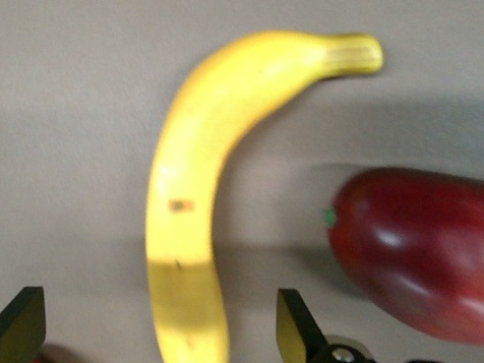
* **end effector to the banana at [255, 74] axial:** 12mm.
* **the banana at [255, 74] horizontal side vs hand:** Right.
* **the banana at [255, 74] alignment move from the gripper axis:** Right by 40mm; up by 98mm.
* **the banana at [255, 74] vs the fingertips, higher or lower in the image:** Higher.
